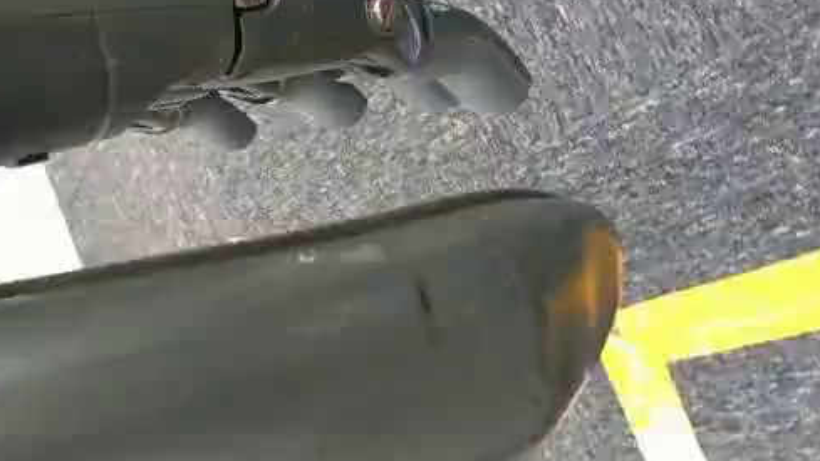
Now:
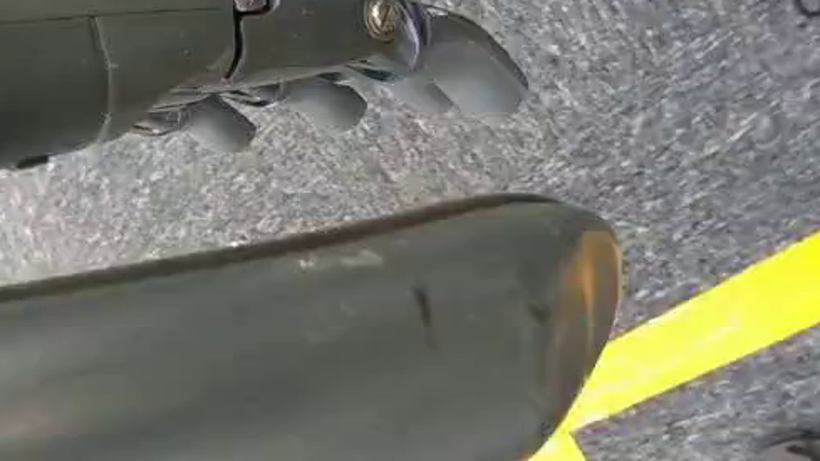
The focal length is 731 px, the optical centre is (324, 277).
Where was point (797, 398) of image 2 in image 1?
out of view
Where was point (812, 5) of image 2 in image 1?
out of view
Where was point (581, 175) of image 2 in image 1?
[737, 88]
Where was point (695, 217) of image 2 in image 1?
out of view
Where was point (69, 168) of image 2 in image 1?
hidden
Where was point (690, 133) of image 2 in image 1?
out of view
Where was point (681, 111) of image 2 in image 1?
out of view
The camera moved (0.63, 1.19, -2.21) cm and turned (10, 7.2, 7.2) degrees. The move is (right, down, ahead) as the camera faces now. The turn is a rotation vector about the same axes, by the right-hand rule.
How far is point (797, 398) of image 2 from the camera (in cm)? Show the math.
Same point in image 1: out of view, so can't triangulate
Depth by eye ≈ 55.5 cm
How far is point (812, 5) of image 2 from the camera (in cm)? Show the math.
Same point in image 1: out of view, so can't triangulate
Depth by eye ≈ 48.1 cm
